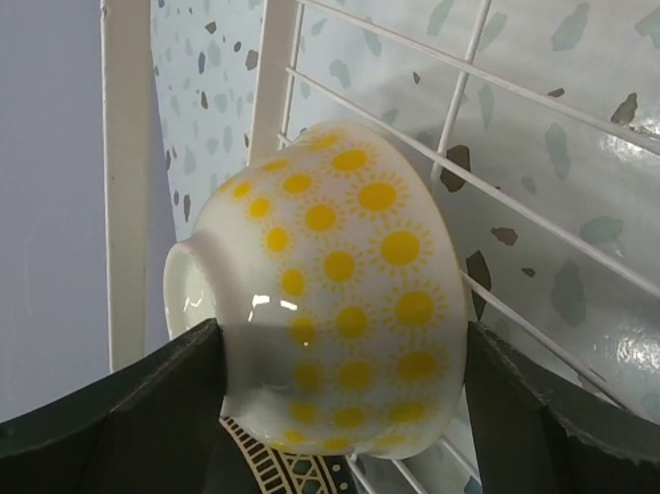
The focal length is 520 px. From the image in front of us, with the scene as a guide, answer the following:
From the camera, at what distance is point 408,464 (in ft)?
0.816

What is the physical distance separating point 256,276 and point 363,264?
0.027 meters

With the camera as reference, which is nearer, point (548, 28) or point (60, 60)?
point (548, 28)

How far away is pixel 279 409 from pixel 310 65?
190mm

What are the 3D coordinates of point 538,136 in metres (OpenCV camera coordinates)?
(0.069, -0.037, 0.166)

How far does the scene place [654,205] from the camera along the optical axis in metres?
0.138

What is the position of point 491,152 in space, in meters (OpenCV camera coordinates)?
(0.058, -0.034, 0.182)

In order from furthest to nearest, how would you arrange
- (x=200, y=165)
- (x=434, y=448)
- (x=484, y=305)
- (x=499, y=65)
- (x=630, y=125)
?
(x=200, y=165)
(x=434, y=448)
(x=484, y=305)
(x=499, y=65)
(x=630, y=125)

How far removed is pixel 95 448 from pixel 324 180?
0.280 feet

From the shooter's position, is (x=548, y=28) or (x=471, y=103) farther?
(x=471, y=103)

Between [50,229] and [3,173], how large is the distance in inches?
2.19

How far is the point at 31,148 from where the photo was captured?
0.451 metres

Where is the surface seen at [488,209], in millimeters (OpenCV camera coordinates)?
(58, -14, 187)

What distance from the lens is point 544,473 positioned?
7.5 cm

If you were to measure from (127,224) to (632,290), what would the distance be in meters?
0.176

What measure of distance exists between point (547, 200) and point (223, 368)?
4.47 inches

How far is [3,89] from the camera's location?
1.438 ft

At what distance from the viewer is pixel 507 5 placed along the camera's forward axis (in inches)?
6.61

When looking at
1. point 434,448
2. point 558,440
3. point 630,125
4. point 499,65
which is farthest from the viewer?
point 434,448

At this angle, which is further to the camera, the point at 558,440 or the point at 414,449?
the point at 414,449

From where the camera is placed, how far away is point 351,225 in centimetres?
13.2

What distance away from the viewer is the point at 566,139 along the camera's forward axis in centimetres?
15.8

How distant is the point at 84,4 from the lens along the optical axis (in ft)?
1.530
